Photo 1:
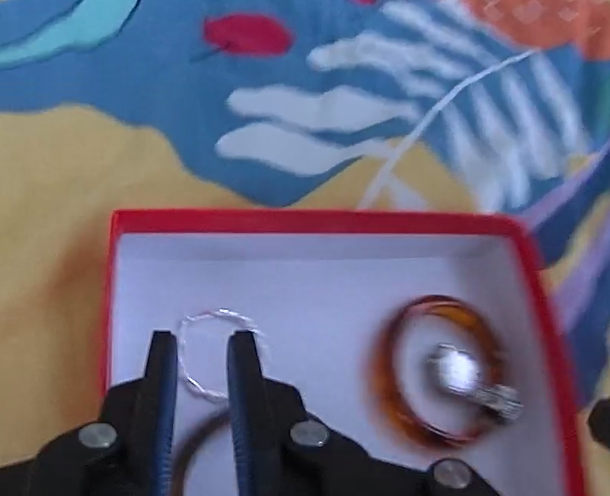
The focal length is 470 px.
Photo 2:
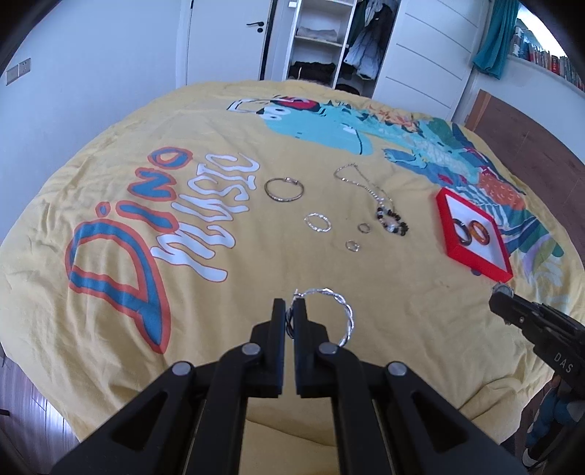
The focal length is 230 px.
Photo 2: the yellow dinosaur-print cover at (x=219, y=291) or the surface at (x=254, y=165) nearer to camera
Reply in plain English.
The yellow dinosaur-print cover at (x=219, y=291) is closer to the camera.
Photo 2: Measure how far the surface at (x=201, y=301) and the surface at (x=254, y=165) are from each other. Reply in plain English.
Close to 11.4 inches.
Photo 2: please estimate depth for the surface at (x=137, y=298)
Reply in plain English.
I'd say 8.1 inches.
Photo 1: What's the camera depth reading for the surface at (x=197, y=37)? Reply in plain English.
Its depth is about 11.0 inches.
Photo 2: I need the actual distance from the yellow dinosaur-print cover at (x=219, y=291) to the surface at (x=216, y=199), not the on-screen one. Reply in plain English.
approx 6.2 inches
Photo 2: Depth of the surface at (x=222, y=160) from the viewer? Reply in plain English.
I'd estimate 15.9 inches.
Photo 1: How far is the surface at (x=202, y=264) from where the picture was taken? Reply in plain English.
About 7.9 inches.
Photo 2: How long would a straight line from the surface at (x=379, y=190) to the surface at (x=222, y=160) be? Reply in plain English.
Just about 12.8 inches.
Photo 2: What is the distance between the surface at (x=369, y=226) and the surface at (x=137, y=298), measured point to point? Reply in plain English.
That's roughly 14.0 inches.
